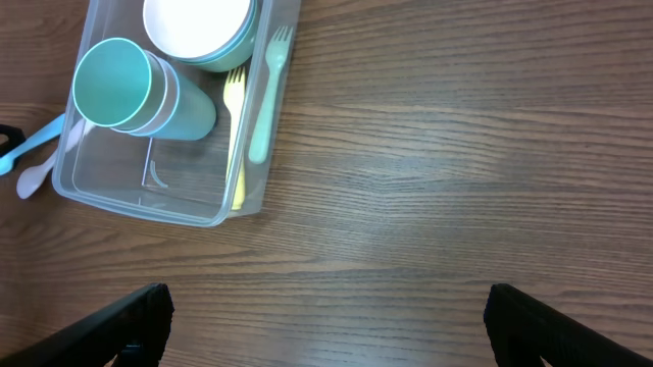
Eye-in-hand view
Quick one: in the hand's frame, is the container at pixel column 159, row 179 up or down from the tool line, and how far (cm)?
down 9.1 cm

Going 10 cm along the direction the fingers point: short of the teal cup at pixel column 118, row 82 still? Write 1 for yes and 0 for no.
1

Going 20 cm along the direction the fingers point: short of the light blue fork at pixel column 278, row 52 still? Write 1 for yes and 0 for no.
1

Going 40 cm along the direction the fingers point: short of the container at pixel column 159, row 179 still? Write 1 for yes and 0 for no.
0

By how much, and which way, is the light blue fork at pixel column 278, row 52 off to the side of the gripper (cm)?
left 4.5 cm

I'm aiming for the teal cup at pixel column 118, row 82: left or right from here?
left

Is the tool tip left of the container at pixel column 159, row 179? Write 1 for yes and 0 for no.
0

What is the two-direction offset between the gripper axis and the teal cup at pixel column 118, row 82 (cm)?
left 19.2 cm, up 2.9 cm

